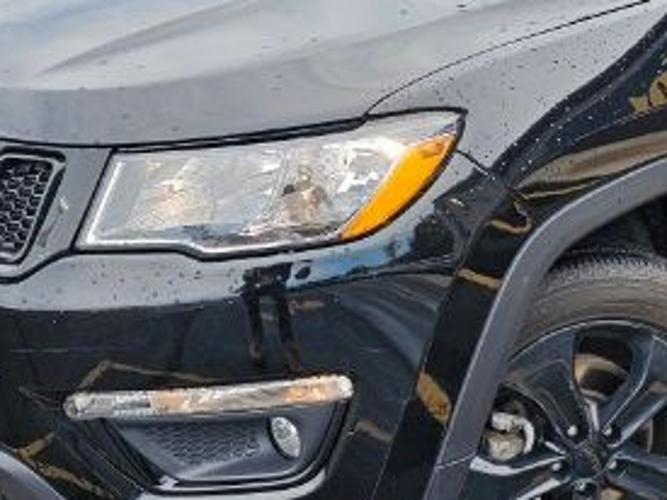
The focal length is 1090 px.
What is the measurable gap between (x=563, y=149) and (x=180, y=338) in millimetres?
717

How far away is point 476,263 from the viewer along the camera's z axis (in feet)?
5.72

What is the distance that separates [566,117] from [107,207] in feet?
2.53

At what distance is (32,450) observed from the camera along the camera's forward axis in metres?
1.77

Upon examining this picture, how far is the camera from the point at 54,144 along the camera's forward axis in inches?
67.6

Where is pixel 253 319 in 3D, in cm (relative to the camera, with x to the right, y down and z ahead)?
(-12, 10, 164)

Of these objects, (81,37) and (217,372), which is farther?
(81,37)

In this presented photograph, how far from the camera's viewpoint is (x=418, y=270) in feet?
5.53

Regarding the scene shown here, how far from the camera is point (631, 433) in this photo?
7.00 ft

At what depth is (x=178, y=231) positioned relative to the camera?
1.68 metres

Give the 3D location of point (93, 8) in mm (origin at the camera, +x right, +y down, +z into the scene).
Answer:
(-460, -468, 2171)

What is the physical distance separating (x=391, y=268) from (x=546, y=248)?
33cm

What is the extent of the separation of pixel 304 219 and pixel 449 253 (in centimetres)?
23

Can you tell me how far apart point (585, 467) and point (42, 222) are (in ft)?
3.62

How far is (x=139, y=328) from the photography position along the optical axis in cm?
165

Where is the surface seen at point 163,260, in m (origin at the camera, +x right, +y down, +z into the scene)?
(-0.25, 0.02, 1.67)

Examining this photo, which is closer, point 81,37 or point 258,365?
point 258,365

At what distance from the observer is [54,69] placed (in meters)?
1.84

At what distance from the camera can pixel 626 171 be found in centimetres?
197

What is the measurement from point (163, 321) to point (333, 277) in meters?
0.26
